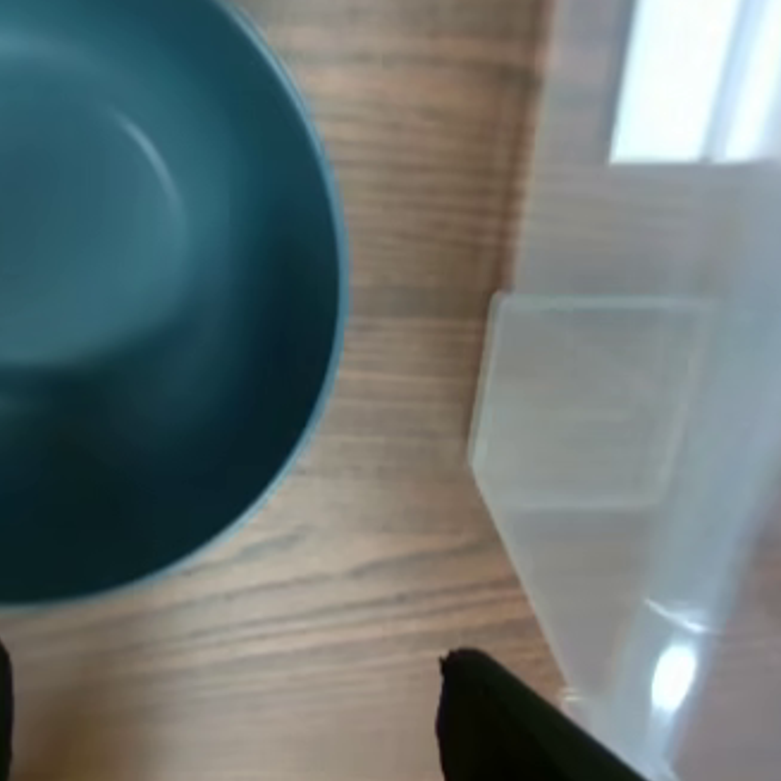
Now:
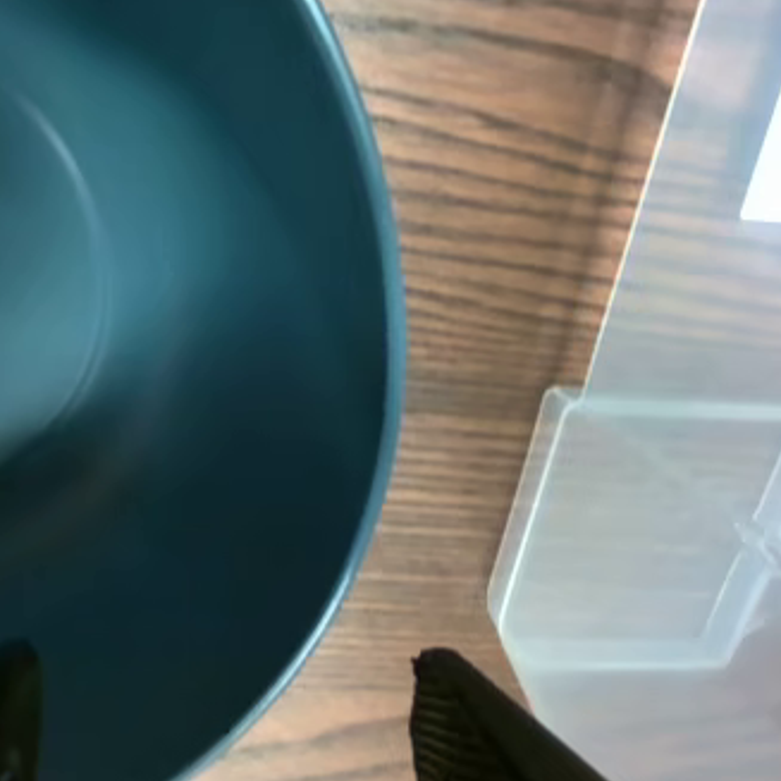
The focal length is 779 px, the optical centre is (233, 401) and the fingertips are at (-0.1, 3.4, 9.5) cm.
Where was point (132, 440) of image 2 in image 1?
[201, 339]
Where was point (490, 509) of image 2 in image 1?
[462, 387]
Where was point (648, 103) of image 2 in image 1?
[536, 92]
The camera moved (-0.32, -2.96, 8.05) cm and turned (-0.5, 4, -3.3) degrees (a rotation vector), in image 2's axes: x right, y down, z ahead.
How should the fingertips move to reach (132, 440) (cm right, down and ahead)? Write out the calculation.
Match in image 1: (201, 339)
Lens distortion: small
Without the rotation = (201, 339) rotated by (0.5, -4, 3.3) degrees = (150, 328)
Shift in y = 328 − 440 = -112 px
Pixels from centre = 328 − 401 = -73 px
Depth = (focal length × move down − pixels from centre × move ahead) / shift = (779 × (-2.96) − (-73) × 8.05) / (-112) = (-2305.84 − (-587.65)) / (-112) = -1718.19 / (-112) = 15.3 cm
Right of the camera = (x − centre x) × depth / focal length = (132 − 233) × 15.3 / 779 = -2.0 cm
Down from the camera = (y − centre y) × depth / focal length = (440 − 401) × 15.3 / 779 = 0.8 cm
From the fingertips = (right, down, depth) − fingertips = (-2.0, 0.8, 15.3) − (-0.1, 3.4, 9.5) = (-1.9, -2.6, 5.8) cm
Between the fingers? no
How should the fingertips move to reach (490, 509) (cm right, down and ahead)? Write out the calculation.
Match in image 1: (462, 387)
Lens distortion: small
Without the rotation = (462, 387) rotated by (0.5, -4, 3.3) degrees = (405, 392)
Shift in y = 392 − 509 = -117 px
Pixels from centre = 392 − 401 = -9 px
Depth = (focal length × move down − pixels from centre × move ahead) / shift = (779 × (-2.96) − (-9) × 8.05) / (-117) = (-2305.84 − (-72.45)) / (-117) = -2233.39 / (-117) = 19.1 cm
Right of the camera = (x − centre x) × depth / focal length = (490 − 233) × 19.1 / 779 = 6.3 cm
Down from the camera = (y − centre y) × depth / focal length = (509 − 401) × 19.1 / 779 = 2.6 cm
From the fingertips = (right, down, depth) − fingertips = (6.3, 2.6, 19.1) − (-0.1, 3.4, 9.5) = (6.4, -0.8, 9.6) cm
Between the fingers? no
